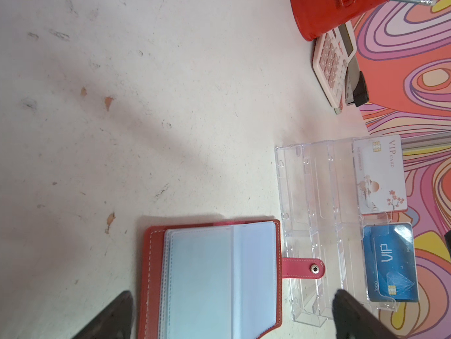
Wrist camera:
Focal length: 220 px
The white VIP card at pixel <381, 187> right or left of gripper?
Right
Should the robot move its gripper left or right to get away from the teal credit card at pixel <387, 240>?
Left
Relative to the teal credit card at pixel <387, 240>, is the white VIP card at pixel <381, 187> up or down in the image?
Up
